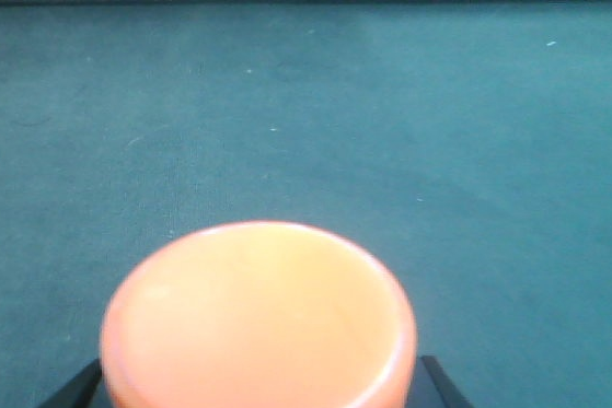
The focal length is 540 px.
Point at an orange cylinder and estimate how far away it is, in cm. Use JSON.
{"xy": [257, 341], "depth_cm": 8.2}
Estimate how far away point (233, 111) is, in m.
0.62
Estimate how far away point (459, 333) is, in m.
0.42
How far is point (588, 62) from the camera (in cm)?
69.4
